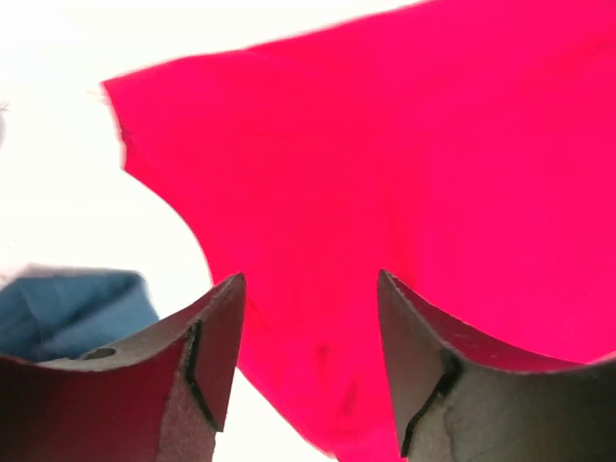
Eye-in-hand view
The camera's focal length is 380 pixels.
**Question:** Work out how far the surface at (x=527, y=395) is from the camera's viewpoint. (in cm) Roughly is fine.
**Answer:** 5

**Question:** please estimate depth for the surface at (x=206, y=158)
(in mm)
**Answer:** 271

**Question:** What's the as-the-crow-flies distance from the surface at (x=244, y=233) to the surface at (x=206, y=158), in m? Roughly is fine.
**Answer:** 0.06

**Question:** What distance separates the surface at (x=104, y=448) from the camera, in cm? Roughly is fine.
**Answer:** 6

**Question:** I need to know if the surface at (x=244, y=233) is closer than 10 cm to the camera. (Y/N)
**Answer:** N

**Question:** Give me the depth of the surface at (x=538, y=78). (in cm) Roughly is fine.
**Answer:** 29

